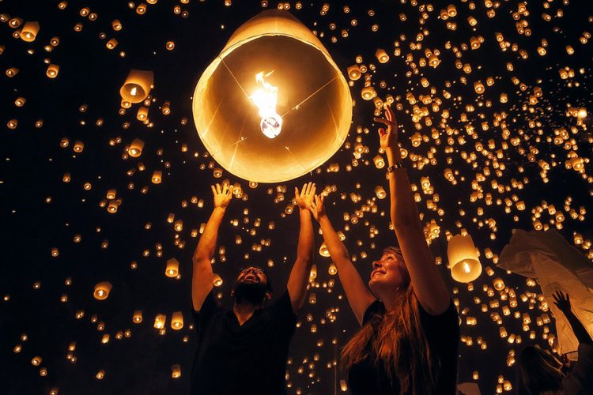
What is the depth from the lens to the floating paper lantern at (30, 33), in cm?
484.4
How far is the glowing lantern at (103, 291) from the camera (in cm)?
589.1
